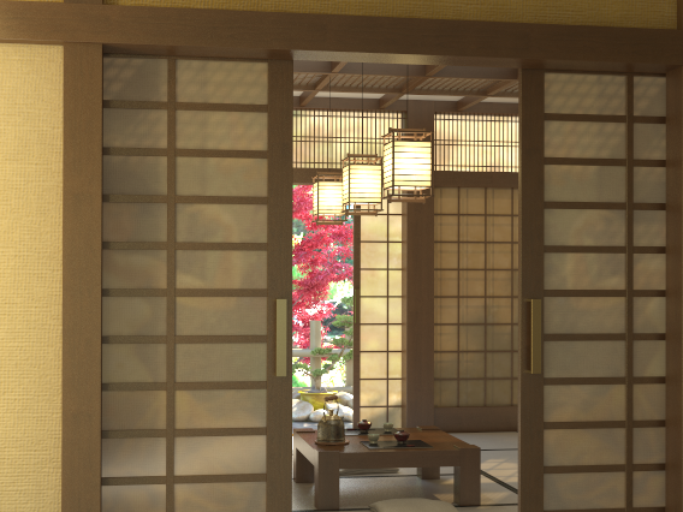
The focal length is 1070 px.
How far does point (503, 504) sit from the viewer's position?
6.51 metres

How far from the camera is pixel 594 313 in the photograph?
174 inches

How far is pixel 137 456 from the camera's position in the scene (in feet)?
13.3

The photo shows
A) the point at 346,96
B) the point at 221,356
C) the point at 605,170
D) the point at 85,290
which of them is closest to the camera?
the point at 85,290

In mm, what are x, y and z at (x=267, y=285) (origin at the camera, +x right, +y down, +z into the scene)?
(-289, 115, 4152)

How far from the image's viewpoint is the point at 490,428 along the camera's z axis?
9.73 meters

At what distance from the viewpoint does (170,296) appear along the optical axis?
4.09 metres

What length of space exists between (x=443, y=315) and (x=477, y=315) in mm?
331

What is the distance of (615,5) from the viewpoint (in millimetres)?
4331

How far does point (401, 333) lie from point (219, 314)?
18.8 feet

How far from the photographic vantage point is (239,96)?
416cm

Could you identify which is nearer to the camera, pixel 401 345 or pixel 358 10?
pixel 358 10

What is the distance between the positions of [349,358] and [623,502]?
722 cm

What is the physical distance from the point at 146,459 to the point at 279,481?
52 centimetres

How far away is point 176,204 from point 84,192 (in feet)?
1.26

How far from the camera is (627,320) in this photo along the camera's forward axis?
175 inches

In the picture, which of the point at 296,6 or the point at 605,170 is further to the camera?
the point at 605,170

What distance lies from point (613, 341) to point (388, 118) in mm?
5508

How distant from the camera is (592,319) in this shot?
4.42m

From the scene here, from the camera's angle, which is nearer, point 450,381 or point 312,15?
point 312,15

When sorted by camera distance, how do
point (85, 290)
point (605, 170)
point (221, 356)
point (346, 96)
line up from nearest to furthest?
point (85, 290)
point (221, 356)
point (605, 170)
point (346, 96)

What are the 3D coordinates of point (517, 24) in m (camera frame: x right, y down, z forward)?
(0.68, -0.90, 4.17)

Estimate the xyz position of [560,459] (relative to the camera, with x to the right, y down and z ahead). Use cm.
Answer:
(90, 83, 438)
